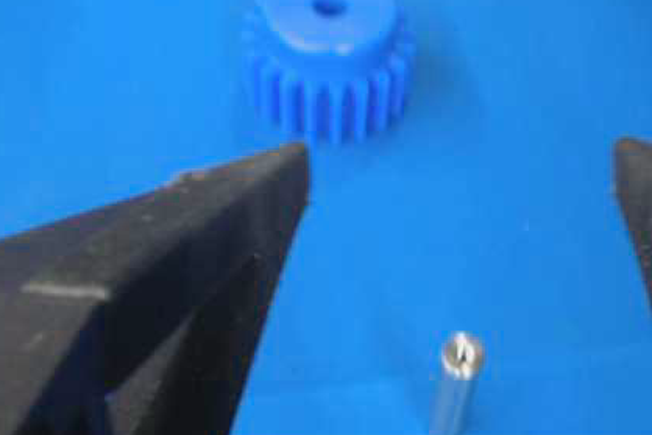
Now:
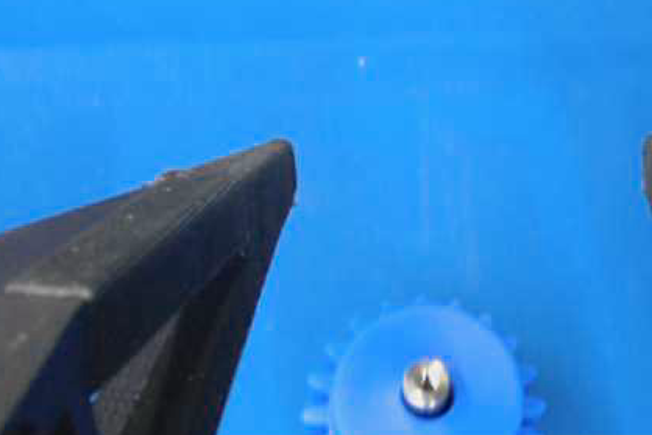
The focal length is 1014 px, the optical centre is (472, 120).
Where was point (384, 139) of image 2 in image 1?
out of view
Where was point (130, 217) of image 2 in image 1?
on the gripper
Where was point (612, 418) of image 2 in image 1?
[469, 68]
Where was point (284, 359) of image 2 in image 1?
[228, 32]
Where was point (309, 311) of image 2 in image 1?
[246, 6]
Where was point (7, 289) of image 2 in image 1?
on the gripper
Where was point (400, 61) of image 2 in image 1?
out of view
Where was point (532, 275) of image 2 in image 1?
out of view
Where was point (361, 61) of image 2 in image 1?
out of view
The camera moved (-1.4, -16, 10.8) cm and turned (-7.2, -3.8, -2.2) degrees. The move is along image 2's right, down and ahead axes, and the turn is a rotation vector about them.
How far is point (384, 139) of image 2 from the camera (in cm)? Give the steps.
In image 1: out of view, so can't triangulate
Estimated depth ≈ 34.1 cm
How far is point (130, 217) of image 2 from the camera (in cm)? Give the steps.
In image 1: it moves with the camera, so can't triangulate
Estimated depth ≈ 10.6 cm
